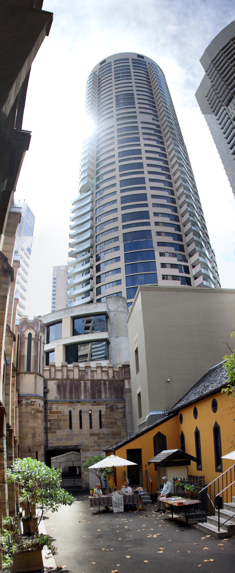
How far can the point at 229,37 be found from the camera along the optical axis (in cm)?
5547

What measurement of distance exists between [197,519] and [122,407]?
64.4ft

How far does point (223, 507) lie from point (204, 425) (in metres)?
4.39

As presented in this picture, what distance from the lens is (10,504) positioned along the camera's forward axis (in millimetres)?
12704

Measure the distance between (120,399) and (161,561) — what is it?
2349cm

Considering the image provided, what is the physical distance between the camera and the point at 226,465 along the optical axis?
47.2ft

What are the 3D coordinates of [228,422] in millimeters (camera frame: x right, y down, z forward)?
(4110, 5041, 14427)

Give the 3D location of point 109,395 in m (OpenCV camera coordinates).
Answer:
(-0.62, 8.95, 31.90)

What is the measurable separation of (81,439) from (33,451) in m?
4.92

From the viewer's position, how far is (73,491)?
91.6 feet

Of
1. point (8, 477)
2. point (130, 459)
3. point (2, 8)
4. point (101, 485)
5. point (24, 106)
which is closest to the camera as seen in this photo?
point (2, 8)

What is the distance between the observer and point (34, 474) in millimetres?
9254

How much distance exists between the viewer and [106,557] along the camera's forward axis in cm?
948

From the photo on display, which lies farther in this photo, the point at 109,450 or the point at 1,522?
the point at 109,450

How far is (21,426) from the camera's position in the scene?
87.5 feet

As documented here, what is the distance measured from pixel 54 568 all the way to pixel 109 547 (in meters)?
2.32

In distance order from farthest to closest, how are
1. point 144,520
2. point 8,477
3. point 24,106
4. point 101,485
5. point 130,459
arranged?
point 101,485
point 130,459
point 144,520
point 8,477
point 24,106

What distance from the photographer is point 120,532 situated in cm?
1230

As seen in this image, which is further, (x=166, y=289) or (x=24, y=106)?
(x=166, y=289)

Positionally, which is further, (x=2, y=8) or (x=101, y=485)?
(x=101, y=485)

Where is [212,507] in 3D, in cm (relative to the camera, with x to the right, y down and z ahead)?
(341, 796, 1404)

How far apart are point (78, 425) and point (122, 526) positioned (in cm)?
1728

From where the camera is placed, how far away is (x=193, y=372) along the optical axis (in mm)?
24900
